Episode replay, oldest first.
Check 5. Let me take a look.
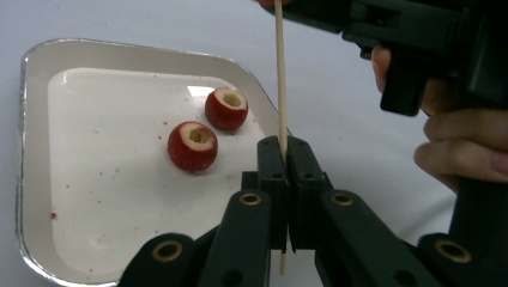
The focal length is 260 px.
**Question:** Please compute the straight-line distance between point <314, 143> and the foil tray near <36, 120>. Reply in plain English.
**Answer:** Somewhere around 19 centimeters.

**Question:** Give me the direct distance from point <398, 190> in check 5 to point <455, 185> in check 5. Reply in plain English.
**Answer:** Best guess: 14 centimeters.

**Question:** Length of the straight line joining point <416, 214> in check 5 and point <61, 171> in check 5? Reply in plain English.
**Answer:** That's roughly 26 centimeters.

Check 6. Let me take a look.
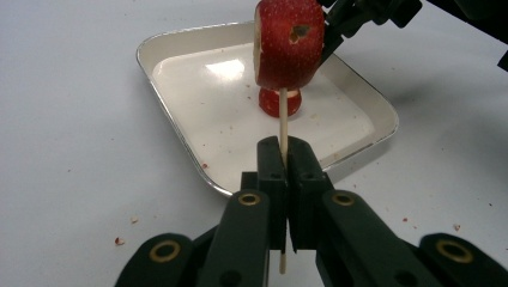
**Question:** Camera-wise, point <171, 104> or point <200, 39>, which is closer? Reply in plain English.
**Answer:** Closer: point <171, 104>

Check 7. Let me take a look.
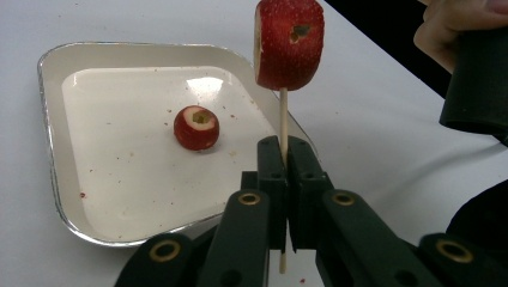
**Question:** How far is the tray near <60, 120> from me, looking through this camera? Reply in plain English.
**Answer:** About 15 centimeters.

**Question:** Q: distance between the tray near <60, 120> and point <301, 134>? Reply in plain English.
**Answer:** Estimated: 15 centimeters.

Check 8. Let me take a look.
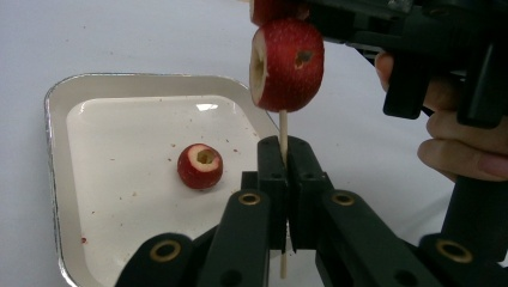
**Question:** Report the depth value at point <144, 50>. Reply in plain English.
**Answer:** Close to 25 centimeters.

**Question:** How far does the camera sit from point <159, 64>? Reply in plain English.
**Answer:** Somewhere near 24 centimeters.

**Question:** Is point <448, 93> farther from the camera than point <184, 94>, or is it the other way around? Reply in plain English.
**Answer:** Point <184, 94>, by depth.

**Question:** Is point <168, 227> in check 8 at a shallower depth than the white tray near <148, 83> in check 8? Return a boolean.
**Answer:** true

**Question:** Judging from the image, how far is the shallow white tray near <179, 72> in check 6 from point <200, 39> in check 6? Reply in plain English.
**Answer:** I get 4 centimeters.

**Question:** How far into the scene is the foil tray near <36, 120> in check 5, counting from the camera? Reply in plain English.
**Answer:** It's about 13 centimeters away.

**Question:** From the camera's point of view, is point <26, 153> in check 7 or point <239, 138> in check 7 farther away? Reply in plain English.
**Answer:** My answer is point <239, 138> in check 7.

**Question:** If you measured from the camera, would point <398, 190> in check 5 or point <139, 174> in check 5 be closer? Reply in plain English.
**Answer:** Point <139, 174> in check 5, by the look of it.

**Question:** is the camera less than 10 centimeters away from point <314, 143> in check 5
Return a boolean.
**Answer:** false

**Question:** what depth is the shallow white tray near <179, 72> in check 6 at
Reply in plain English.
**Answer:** About 19 centimeters from the camera.

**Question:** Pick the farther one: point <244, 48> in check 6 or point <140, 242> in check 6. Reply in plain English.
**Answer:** That would be point <244, 48> in check 6.

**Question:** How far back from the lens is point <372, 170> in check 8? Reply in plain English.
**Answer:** 26 centimeters or so.

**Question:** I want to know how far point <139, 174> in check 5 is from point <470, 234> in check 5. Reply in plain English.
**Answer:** It comes to 15 centimeters.

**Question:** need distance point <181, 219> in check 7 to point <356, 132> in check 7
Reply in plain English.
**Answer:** 19 centimeters or so.

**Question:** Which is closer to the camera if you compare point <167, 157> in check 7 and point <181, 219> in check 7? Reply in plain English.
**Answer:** I'd say point <181, 219> in check 7.

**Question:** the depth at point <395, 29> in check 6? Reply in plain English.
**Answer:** That's 33 centimeters.

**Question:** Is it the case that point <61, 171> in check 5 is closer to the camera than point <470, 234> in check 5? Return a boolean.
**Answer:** false

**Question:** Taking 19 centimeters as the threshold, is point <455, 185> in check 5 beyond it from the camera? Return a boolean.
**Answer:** false

